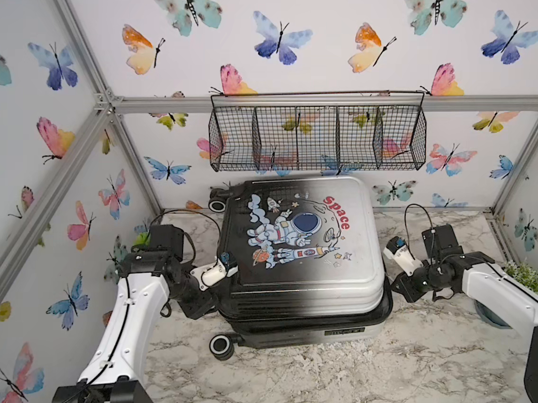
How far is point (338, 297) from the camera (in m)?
0.78
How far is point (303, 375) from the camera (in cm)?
87.5
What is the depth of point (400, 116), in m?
0.96
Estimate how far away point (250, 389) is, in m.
0.86
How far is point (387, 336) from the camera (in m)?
0.94
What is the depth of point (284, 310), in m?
0.81
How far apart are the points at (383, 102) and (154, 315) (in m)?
0.79
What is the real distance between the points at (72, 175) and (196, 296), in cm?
39.5
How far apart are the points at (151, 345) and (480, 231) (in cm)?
104.7
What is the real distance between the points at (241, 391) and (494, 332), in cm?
66.8
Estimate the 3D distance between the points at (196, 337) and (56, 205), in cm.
44.6
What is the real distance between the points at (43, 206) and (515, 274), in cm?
102.5
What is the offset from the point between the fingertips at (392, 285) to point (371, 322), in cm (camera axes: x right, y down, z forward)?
-6.5, 8.1, -6.0
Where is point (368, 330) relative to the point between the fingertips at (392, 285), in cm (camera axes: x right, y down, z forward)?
-6.9, 10.5, -4.3
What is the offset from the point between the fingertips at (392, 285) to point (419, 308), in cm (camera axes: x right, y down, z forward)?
9.3, 7.4, 7.9
